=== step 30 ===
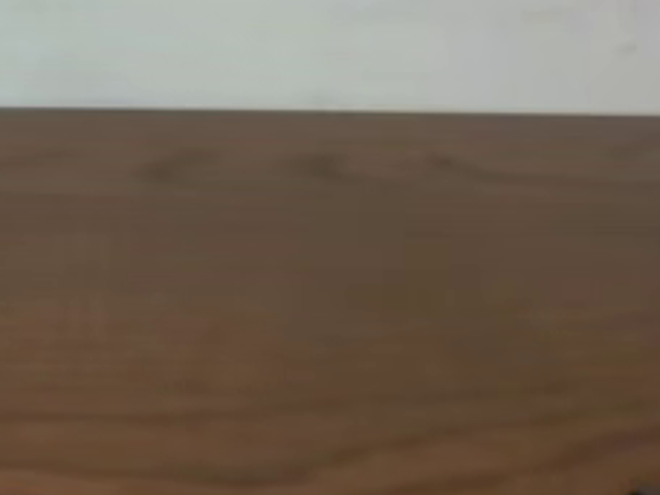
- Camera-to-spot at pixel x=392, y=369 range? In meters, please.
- It's roughly 0.395 m from the lens.
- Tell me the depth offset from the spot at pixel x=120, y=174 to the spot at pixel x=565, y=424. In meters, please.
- Around -0.139 m, I think.
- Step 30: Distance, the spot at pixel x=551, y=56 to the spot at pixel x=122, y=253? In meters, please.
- They're about 0.317 m apart.
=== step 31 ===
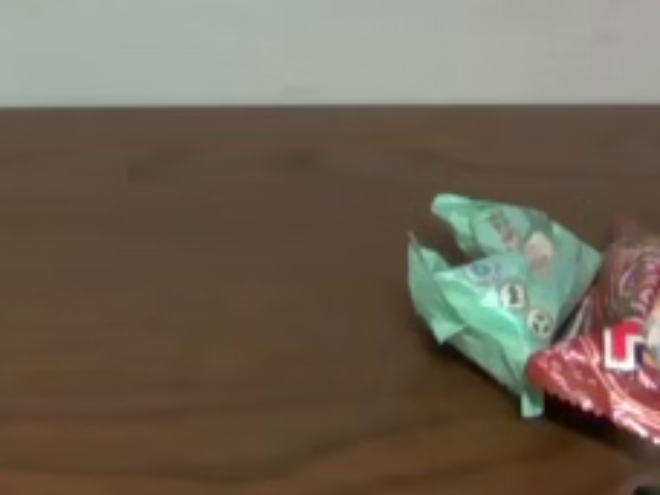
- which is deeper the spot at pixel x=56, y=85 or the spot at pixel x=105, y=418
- The more distant is the spot at pixel x=56, y=85.
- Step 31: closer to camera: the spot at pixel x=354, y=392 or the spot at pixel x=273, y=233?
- I'd say the spot at pixel x=354, y=392.
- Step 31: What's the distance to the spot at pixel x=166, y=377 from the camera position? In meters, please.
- I'd say 0.374 m.
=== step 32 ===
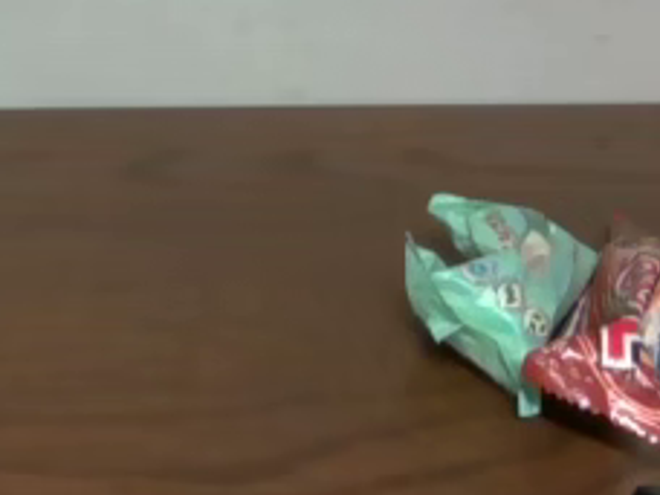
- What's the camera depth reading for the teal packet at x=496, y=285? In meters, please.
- Depth: 0.385 m.
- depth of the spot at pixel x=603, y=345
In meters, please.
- Roughly 0.359 m.
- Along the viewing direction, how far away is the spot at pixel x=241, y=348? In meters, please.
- Roughly 0.396 m.
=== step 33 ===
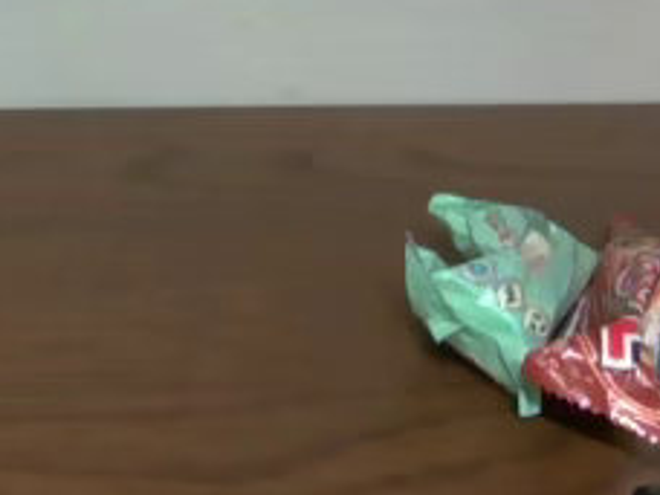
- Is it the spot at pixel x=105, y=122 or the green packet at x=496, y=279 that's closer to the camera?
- It looks like the green packet at x=496, y=279 is nearer.
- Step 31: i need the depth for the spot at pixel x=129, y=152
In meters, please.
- Roughly 0.545 m.
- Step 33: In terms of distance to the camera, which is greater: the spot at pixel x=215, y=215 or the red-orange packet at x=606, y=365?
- It would be the spot at pixel x=215, y=215.
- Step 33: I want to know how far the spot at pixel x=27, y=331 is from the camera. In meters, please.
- About 0.390 m.
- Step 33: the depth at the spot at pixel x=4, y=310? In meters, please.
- I'd say 0.400 m.
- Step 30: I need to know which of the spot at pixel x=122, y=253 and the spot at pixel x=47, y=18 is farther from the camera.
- The spot at pixel x=47, y=18 sits farther back.
